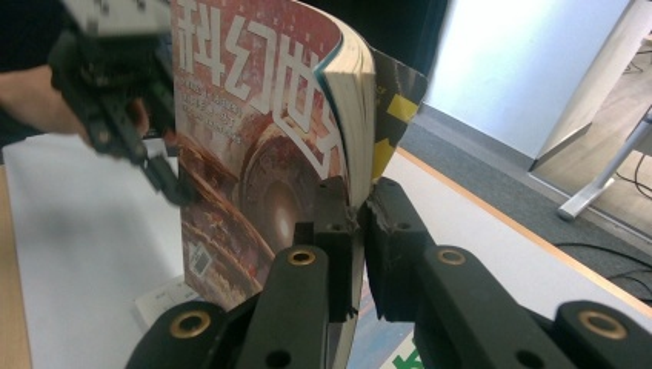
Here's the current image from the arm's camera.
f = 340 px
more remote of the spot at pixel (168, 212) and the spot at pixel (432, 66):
The spot at pixel (432, 66)
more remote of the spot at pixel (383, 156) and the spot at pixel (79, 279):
The spot at pixel (79, 279)
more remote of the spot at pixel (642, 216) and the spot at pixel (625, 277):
The spot at pixel (642, 216)
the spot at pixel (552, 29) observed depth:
1.46m
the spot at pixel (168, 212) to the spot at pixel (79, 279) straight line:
0.11m
